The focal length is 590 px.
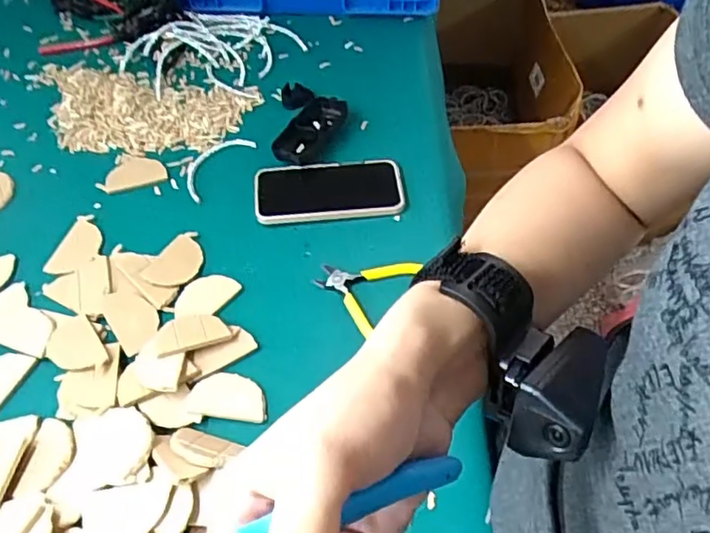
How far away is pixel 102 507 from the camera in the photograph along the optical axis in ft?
1.491

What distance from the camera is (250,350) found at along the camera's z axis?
1.808 ft

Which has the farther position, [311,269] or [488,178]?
[488,178]

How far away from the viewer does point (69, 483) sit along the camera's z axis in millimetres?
472

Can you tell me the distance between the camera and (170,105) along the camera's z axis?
74.7 centimetres

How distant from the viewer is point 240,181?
674mm

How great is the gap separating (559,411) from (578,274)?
96mm

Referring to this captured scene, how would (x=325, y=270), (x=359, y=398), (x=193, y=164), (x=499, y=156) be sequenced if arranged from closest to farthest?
(x=359, y=398) < (x=325, y=270) < (x=193, y=164) < (x=499, y=156)

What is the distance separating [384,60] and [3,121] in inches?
19.79

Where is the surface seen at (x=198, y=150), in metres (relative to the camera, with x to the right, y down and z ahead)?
(-0.187, -0.140, 0.706)

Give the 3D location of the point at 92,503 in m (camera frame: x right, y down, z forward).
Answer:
(-0.205, 0.184, 0.458)

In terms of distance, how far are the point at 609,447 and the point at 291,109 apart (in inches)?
23.38

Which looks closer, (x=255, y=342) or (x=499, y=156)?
(x=255, y=342)

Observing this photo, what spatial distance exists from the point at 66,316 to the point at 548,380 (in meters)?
0.490

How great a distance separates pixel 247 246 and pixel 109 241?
146 mm

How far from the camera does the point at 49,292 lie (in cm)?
59.2

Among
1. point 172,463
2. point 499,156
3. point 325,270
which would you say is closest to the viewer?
point 172,463

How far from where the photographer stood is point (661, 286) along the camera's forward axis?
0.674ft

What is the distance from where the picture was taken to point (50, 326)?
0.563 m

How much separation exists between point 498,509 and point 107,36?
803mm

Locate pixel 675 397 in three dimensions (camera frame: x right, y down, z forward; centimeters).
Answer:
(10.6, 4.3, 19.4)

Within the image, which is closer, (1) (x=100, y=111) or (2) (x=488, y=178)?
(1) (x=100, y=111)

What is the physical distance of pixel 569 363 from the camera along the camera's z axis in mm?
254
